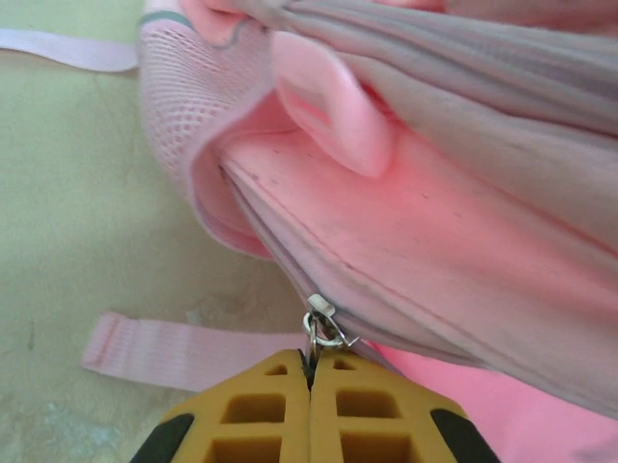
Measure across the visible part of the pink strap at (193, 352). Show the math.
Actual size ≈ 3.0 cm
Edges: (189, 389), (196, 326)
Size in the image = sqrt((196 - 189)^2 + (389 - 326)^2) = 63 px
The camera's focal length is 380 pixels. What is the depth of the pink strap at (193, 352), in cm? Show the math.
Depth = focal length * actual size / size in the image = 380 * 3.0 / 63 = 18.1 cm
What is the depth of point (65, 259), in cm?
18.7
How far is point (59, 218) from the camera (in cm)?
19.4
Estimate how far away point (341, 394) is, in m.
0.071
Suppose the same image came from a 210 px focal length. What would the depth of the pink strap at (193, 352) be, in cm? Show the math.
Depth = focal length * actual size / size in the image = 210 * 3.0 / 63 = 10.0 cm
